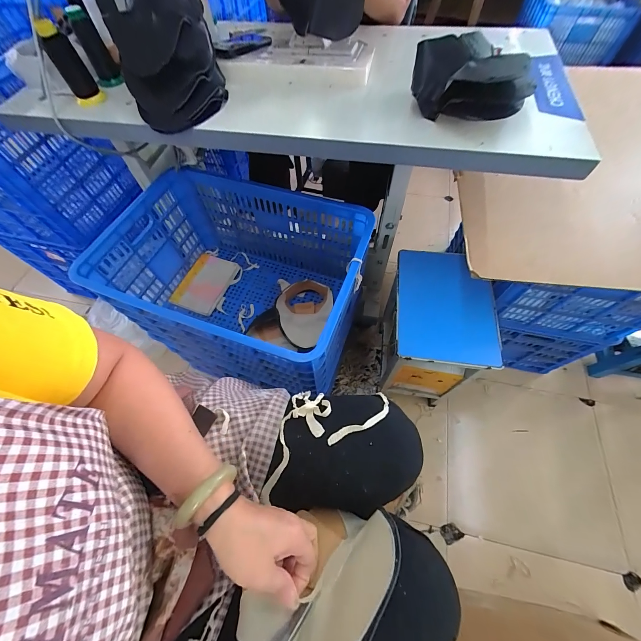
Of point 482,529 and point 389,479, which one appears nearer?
point 389,479

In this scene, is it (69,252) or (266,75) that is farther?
(69,252)

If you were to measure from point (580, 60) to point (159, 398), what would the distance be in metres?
2.060

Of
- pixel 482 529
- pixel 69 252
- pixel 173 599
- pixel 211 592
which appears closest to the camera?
pixel 173 599

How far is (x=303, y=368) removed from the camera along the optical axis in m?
0.561

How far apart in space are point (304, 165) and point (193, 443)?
145.1 cm

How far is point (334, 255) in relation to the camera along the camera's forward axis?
33.53 inches

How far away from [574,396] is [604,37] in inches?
59.80

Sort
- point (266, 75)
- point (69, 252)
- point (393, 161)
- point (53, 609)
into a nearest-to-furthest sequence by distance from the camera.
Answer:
1. point (53, 609)
2. point (393, 161)
3. point (266, 75)
4. point (69, 252)

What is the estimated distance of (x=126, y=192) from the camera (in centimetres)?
99.6

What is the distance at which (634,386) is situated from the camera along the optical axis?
101.2 centimetres

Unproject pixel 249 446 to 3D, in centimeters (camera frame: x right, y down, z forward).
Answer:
(-8.8, 15.7, 35.0)

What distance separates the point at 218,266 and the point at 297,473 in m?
0.782

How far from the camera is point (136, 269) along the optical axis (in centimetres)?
76.3

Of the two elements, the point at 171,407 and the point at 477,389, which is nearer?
the point at 171,407

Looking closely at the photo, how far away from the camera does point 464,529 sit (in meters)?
0.831

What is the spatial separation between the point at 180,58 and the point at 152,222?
0.366 m

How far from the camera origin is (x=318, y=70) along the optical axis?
0.577 metres

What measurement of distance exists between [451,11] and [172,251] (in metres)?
1.753

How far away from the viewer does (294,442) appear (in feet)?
1.154

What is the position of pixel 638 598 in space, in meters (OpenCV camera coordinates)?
(0.857, 0.748, 0.757)

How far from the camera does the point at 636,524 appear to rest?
0.833 meters

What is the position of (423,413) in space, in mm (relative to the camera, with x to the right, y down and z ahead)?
(366, 332, 1002)
